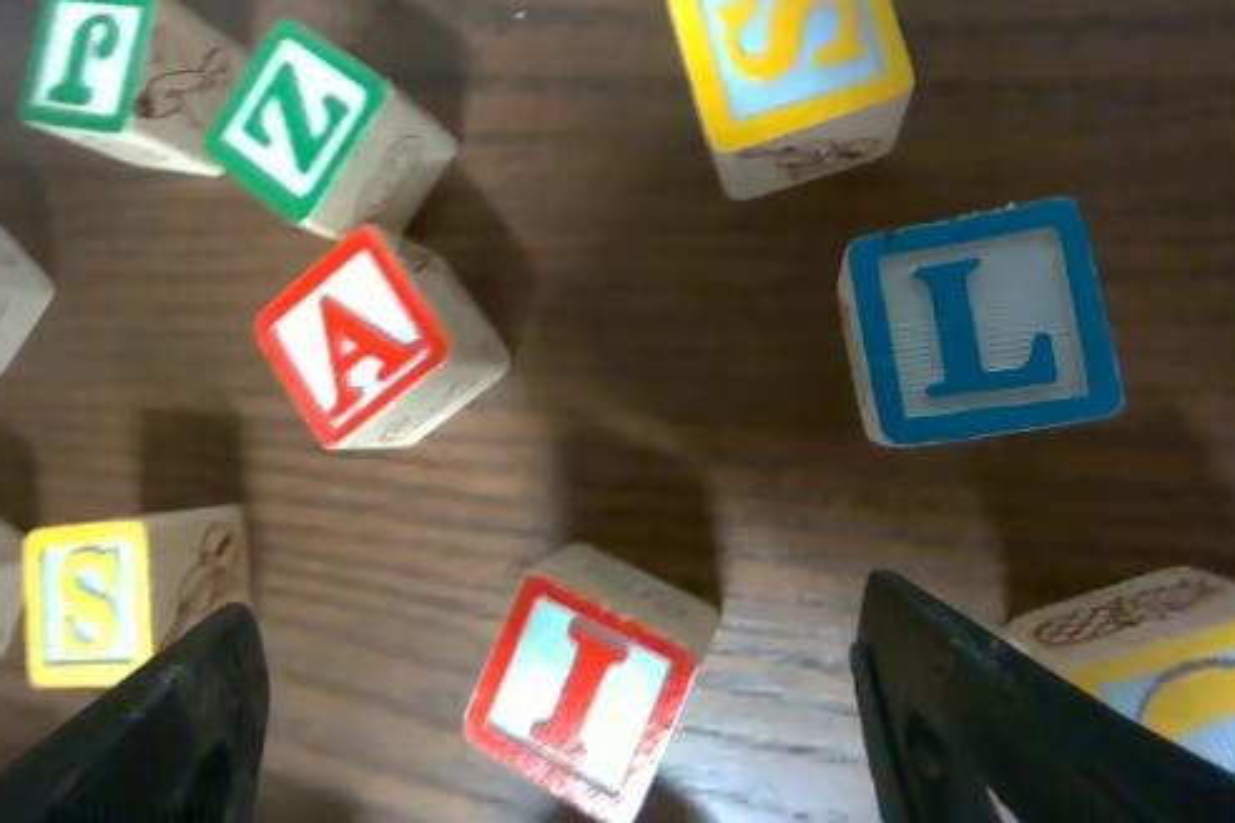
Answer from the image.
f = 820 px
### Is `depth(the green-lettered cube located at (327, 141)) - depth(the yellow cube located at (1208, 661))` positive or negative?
Positive

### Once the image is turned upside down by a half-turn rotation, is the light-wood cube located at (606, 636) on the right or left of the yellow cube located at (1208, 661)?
Right

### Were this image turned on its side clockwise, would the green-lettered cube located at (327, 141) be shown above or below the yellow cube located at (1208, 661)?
Above

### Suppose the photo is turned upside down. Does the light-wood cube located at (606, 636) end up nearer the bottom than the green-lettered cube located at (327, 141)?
No

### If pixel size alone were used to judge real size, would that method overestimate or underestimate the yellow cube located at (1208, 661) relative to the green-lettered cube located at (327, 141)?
Overestimate

